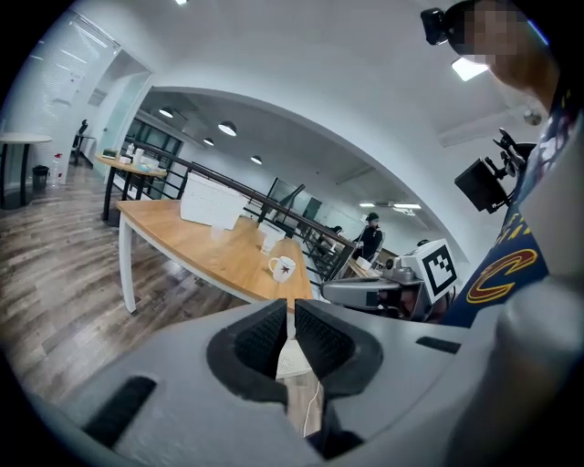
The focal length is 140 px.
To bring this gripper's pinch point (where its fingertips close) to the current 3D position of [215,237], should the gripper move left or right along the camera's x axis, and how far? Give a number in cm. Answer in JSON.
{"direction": "left", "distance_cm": 37.2}

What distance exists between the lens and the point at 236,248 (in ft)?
2.08

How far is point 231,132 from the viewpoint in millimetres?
2914

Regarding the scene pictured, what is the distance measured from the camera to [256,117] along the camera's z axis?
3.40 meters

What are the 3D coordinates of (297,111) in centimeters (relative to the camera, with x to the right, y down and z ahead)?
(8.7, -151.3, 138.9)

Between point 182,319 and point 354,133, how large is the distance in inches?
103.36

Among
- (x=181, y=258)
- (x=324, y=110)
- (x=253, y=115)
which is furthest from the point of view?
(x=253, y=115)

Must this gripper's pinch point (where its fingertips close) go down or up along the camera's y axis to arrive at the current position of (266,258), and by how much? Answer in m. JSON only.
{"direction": "down", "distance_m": 0.083}

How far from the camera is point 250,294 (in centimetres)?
42.2

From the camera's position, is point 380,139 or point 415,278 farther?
point 380,139

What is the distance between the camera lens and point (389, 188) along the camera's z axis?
396.9 cm

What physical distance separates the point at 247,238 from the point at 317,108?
1.83 m

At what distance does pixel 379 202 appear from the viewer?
5084mm

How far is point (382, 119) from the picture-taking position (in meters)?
1.43

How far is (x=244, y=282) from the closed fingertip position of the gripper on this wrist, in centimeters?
39.1

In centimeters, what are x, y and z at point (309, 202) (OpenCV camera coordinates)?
(95.0, -149.1, 679.4)

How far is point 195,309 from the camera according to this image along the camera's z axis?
91.5cm

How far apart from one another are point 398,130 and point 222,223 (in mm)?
2571

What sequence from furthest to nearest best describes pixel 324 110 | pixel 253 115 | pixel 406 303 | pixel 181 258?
pixel 253 115, pixel 324 110, pixel 181 258, pixel 406 303

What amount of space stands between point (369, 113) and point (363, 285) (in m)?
2.38

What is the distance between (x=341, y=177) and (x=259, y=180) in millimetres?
3790

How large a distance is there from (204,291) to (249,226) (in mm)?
801

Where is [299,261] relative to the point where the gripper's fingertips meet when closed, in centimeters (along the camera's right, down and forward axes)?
(5.0, 13.9, 78.7)

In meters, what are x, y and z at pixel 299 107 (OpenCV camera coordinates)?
(0.112, -1.591, 1.380)

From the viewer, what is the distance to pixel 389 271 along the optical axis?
0.630 feet

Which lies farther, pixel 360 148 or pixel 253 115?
pixel 253 115

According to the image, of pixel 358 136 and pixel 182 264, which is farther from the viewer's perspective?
pixel 358 136
